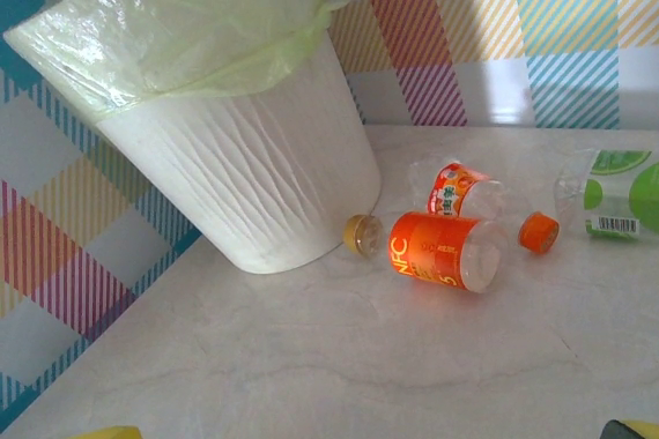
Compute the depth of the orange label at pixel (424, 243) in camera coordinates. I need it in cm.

36.8 cm

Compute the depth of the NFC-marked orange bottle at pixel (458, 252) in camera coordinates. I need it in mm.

345 mm

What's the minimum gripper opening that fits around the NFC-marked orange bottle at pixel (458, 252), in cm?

5.3 cm

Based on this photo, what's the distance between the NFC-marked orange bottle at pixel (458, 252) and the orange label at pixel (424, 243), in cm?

3.3 cm

